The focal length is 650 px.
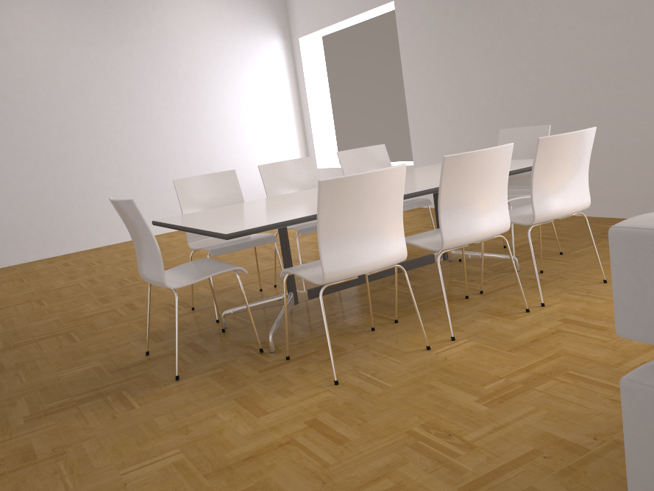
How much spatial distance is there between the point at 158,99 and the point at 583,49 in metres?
5.52

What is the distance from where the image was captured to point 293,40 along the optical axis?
9675mm

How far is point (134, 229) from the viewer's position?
3.32m

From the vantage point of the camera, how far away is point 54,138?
815 centimetres

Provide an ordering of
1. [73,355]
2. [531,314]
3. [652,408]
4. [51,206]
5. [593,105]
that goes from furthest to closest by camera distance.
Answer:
[51,206]
[593,105]
[73,355]
[531,314]
[652,408]

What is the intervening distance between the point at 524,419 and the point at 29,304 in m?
4.60

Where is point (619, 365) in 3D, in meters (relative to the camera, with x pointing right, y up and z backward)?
(1.22, -0.50, -2.74)

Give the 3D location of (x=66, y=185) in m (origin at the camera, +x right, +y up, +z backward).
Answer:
(-3.32, 0.77, -8.27)

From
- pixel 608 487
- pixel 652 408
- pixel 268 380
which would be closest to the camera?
pixel 652 408

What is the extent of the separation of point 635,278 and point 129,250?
714cm

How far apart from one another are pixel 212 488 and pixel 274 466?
0.22 meters

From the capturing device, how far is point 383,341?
11.3 ft

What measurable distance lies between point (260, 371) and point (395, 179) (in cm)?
116

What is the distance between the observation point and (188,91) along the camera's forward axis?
354 inches

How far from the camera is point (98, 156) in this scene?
8.44 meters

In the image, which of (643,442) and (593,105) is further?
(593,105)

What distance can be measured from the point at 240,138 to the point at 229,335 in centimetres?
594

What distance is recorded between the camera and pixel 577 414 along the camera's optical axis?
7.84 ft

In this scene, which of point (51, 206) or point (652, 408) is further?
point (51, 206)

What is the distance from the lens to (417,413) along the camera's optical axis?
257cm

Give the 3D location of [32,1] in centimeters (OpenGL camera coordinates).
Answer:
(-362, 298, -787)

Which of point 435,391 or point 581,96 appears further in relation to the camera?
point 581,96

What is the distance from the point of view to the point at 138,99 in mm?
8636
